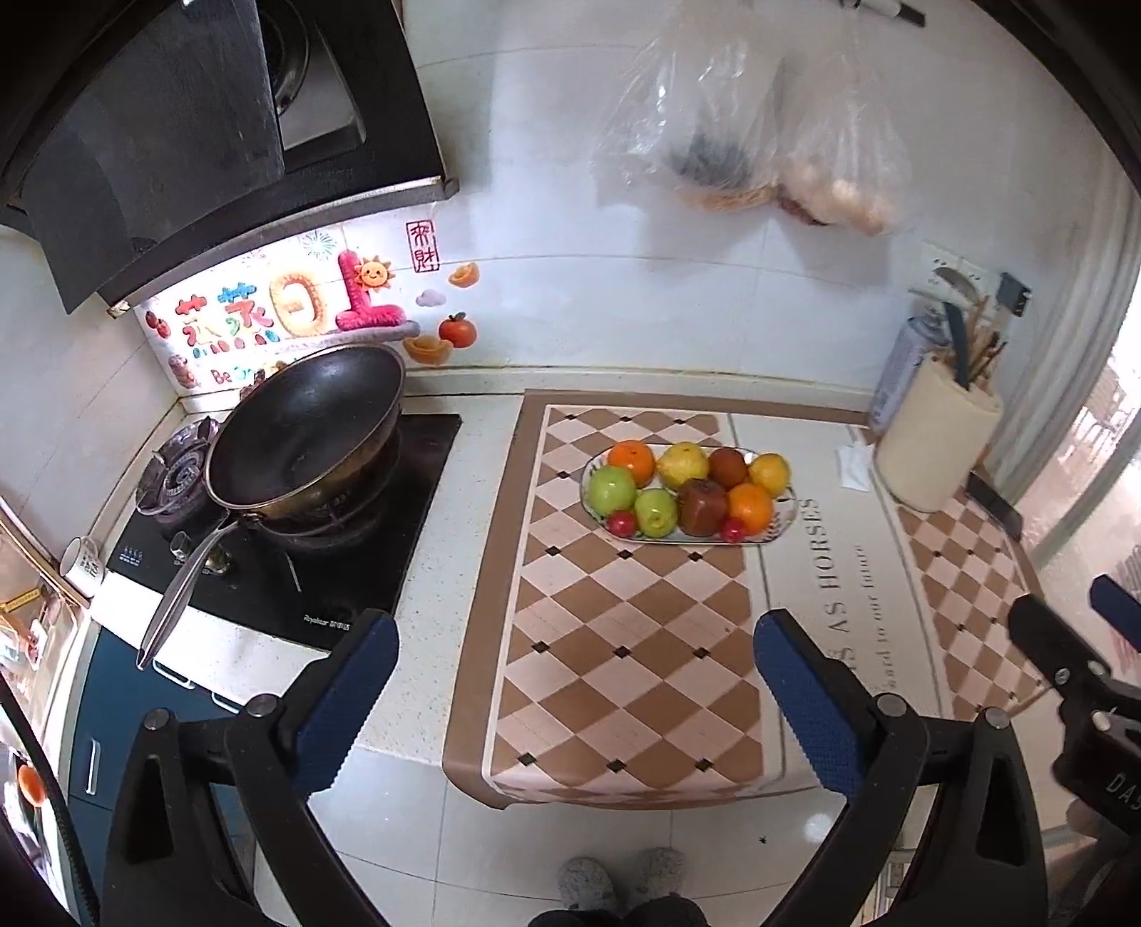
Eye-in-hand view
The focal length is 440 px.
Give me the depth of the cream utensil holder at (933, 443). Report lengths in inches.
18.1 in

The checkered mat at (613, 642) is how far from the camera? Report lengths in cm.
44.1 cm

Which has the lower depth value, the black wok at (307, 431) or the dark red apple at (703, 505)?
the dark red apple

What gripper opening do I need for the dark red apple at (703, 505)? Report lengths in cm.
5.6 cm

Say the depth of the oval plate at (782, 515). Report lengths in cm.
51.7 cm

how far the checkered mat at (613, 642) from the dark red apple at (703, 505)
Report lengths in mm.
180 mm

